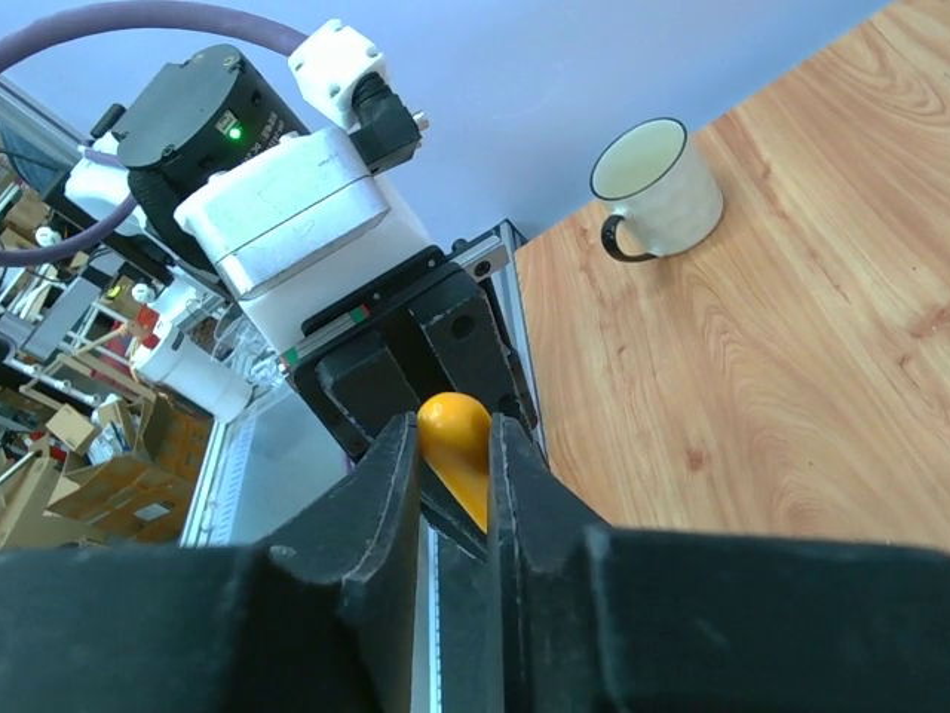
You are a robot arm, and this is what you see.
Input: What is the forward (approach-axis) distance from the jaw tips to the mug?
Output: 34.7 centimetres or so.
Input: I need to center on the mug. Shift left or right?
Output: That's right.
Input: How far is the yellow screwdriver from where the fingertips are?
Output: The yellow screwdriver is 1.8 centimetres away.
